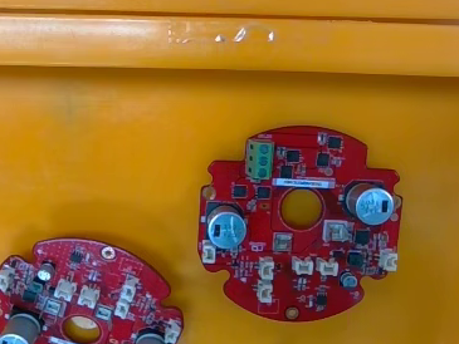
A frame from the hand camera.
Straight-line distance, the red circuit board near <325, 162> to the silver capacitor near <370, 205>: 28 mm.
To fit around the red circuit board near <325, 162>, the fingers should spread 91 mm.
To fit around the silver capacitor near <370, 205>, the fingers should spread 21 mm.
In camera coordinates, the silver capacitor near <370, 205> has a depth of 207 mm.
